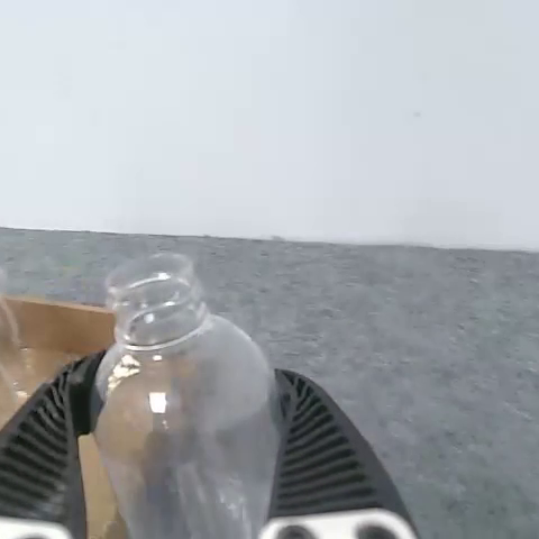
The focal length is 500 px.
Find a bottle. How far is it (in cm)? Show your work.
Location: (186, 432)
Opposite edges: (97, 396), (276, 396)
Span in pixels = 276 - 97 = 179 px
Actual span ~ 4.1 cm
Depth = focal length * actual span / span in pixels = 500 * 4.1 / 179 = 11.5 cm
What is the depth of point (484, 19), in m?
0.329
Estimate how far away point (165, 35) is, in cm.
38.9
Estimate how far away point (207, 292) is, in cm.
45.0
